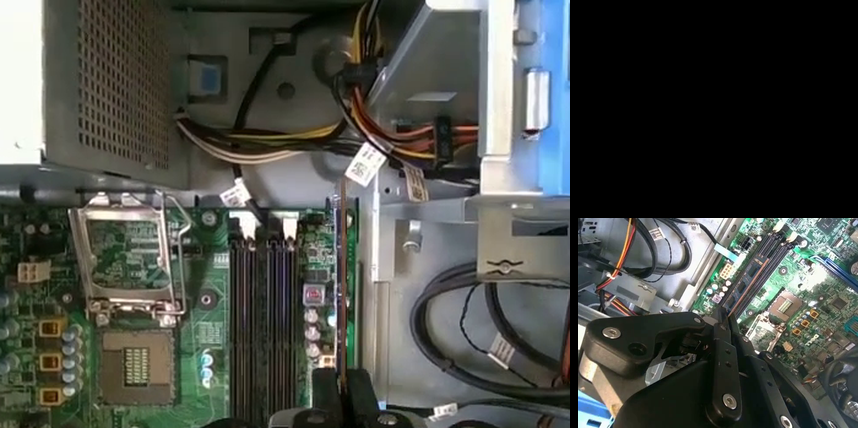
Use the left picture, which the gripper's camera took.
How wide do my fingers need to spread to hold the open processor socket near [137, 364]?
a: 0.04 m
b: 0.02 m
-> a: 0.04 m
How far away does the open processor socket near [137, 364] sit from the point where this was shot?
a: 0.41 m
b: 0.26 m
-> b: 0.26 m
